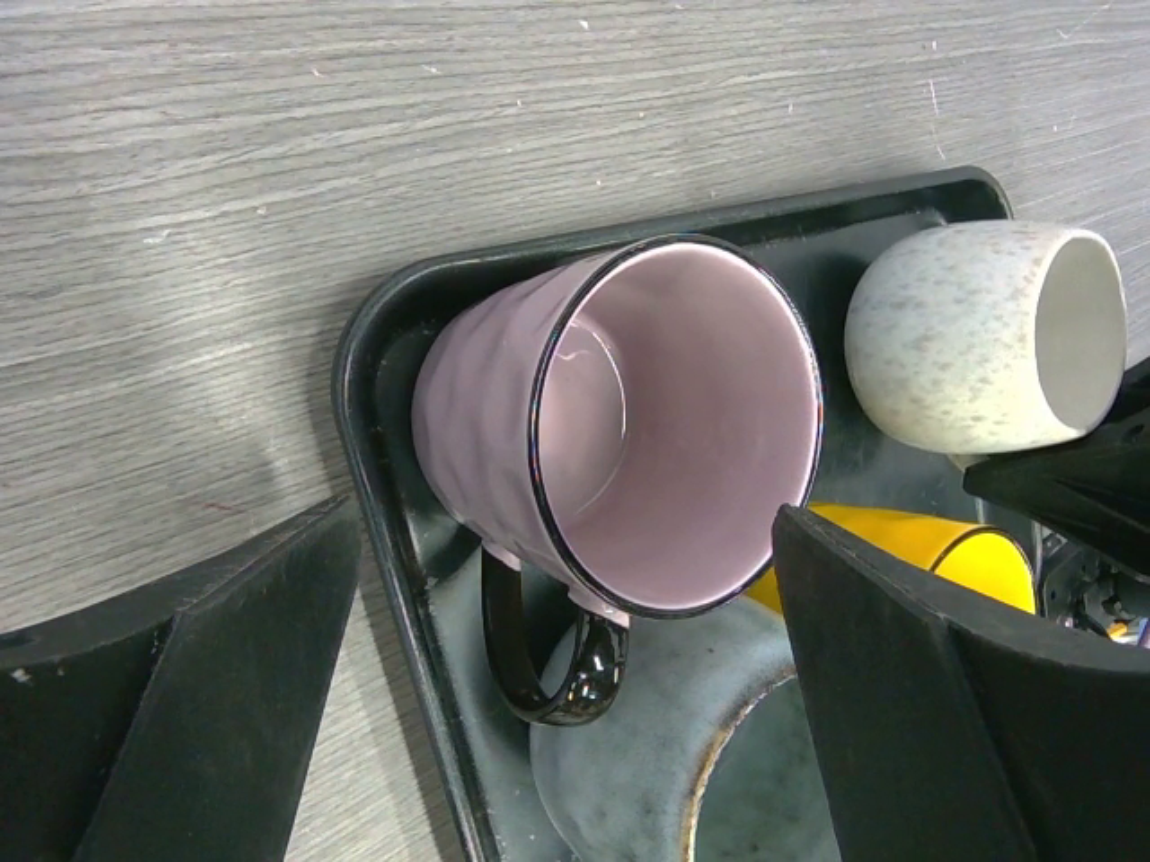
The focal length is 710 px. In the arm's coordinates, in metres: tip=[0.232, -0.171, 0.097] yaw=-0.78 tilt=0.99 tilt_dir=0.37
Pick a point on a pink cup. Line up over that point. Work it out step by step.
Pink cup: pixel (617, 417)
Where the gripper would land: (469, 493)
Gap right in the image ≈ 0.067 m
Gap up in the image ≈ 0.021 m
Image right, in the arm's axes = (cos(yaw), sin(yaw)) = (cos(-0.78), sin(-0.78)) = (0.711, -0.703)
Image up, in the arm's axes = (-sin(yaw), cos(yaw)) = (0.703, 0.711)
Move = gap right * image right + gap up * image up = 0.067 * (0.711, -0.703) + 0.021 * (0.703, 0.711) = (0.062, -0.032) m
Goal = tip + move = (0.232, -0.171) + (0.062, -0.032) = (0.294, -0.203) m
Length of the move = sqrt(0.062^2 + (-0.032)^2) = 0.070 m
Lined up before the move (within 0.02 m)? 0.070 >= 0.02, so no
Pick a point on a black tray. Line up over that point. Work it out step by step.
Black tray: pixel (816, 241)
Where the gripper would land: (469, 493)
Gap right in the image ≈ 0.174 m
Gap up in the image ≈ 0.099 m
Image right, in the arm's axes = (cos(yaw), sin(yaw)) = (cos(-0.78), sin(-0.78)) = (0.711, -0.703)
Image up, in the arm's axes = (-sin(yaw), cos(yaw)) = (0.703, 0.711)
Move = gap right * image right + gap up * image up = 0.174 * (0.711, -0.703) + 0.099 * (0.703, 0.711) = (0.193, -0.052) m
Goal = tip + move = (0.232, -0.171) + (0.193, -0.052) = (0.425, -0.223) m
Length of the move = sqrt(0.193^2 + (-0.052)^2) = 0.200 m
Lined up before the move (within 0.02 m)? 0.200 >= 0.02, so no
